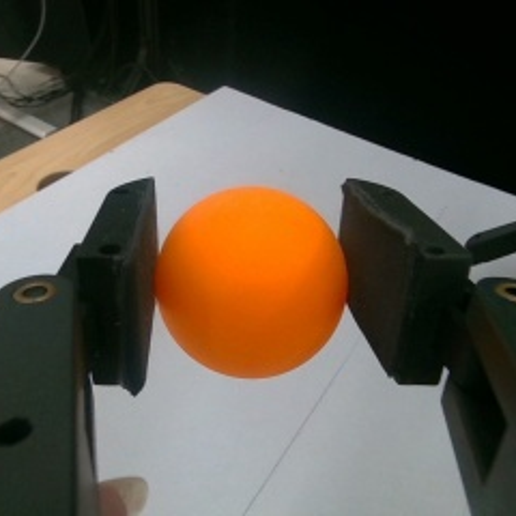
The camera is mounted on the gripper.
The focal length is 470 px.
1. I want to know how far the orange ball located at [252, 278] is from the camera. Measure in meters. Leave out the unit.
0.099
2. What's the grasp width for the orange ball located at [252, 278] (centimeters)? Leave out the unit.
4.4
